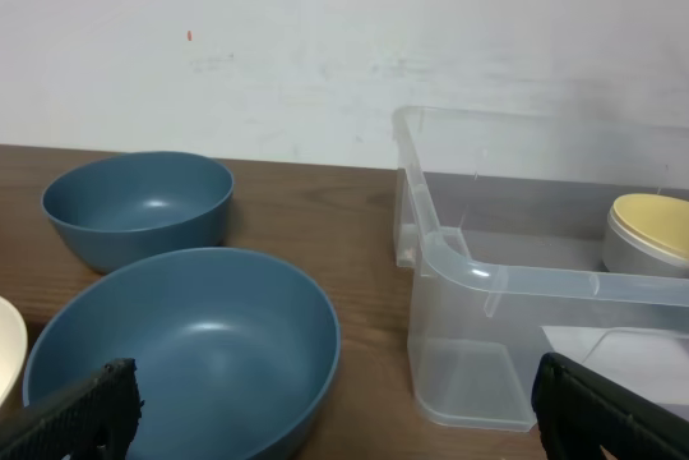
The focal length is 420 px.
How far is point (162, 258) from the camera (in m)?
0.297
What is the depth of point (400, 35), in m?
0.516
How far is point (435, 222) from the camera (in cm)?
21.9
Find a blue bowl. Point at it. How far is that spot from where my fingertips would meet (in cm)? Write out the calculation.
Where the fingertips would meet: at (324, 377), depth ≈ 9.5 cm
Blue bowl: at (137, 206), depth ≈ 46.1 cm
Forward = object depth − fingertip depth = 46.1 − 9.5 = 36.6 cm
Right of the fingertips ≈ -21.3 cm
Down from the fingertips ≈ -6.1 cm
Total distance = √(forward² + right² + down²) = √(36.6² + (-21.3)² + (-6.1)²) = 42.8 cm
